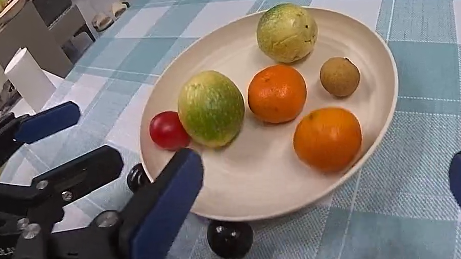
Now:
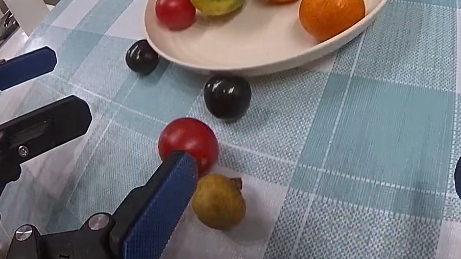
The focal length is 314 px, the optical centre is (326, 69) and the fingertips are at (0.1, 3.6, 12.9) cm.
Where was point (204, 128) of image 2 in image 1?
out of view
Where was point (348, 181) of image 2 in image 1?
out of view
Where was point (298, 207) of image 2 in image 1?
out of view
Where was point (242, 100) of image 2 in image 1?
[245, 242]
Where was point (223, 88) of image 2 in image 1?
[225, 236]
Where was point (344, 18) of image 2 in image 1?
[339, 150]
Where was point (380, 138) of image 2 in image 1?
out of view
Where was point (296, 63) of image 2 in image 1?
[294, 211]
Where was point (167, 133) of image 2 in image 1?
out of view
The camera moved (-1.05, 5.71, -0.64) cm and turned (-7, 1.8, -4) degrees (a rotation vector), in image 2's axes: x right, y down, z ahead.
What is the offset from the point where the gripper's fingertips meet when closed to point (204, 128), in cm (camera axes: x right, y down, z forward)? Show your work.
Match in image 1: out of view, so can't triangulate
Depth by eye ≈ 14.5 cm
Right of the camera ≈ -6.0 cm
Down from the camera ≈ 2.9 cm
From the fingertips = (right, down, depth) - fingertips = (-6.0, 2.9, 14.5) - (0.1, 3.6, 12.9) = (-6.1, -0.7, 1.6) cm
Between the fingers? no
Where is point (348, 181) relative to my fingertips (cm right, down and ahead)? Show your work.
Match in image 1: out of view, so can't triangulate
Depth by eye ≈ 14.2 cm
Right of the camera ≈ 1.1 cm
Down from the camera ≈ 5.3 cm
From the fingertips = (right, down, depth) - fingertips = (1.1, 5.3, 14.2) - (0.1, 3.6, 12.9) = (1.0, 1.7, 1.3) cm
Between the fingers? no
